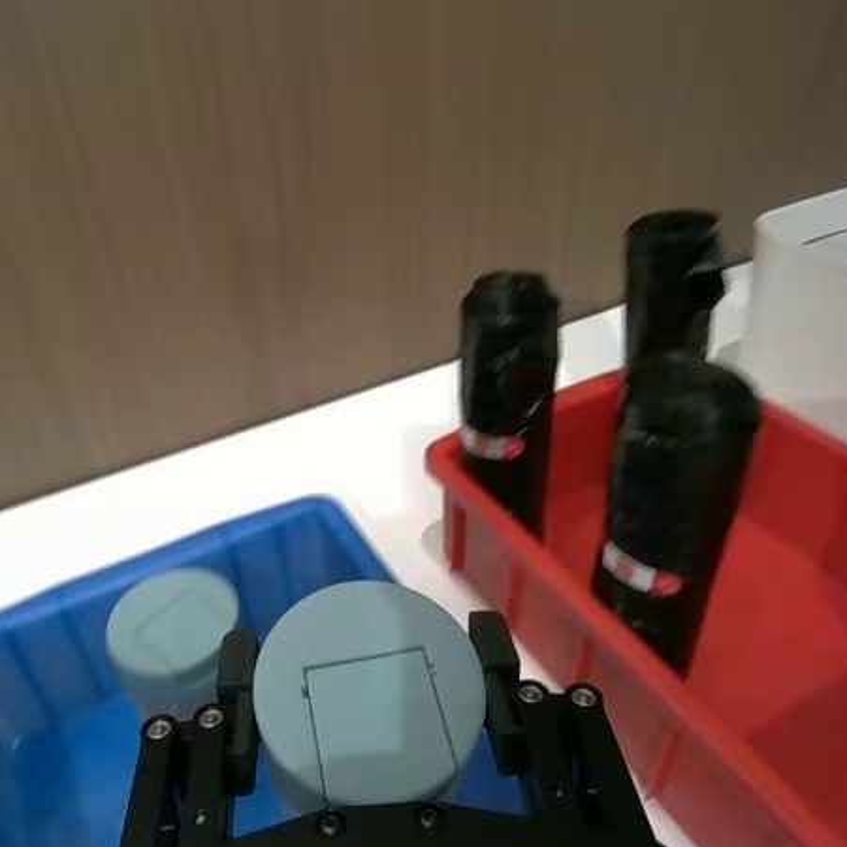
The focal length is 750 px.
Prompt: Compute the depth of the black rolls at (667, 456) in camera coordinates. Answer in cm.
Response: It's roughly 22.9 cm from the lens.

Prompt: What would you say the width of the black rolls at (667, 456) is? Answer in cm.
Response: Maybe 3.8 cm.

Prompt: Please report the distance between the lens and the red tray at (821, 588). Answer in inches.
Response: Somewhere near 14.3 in.

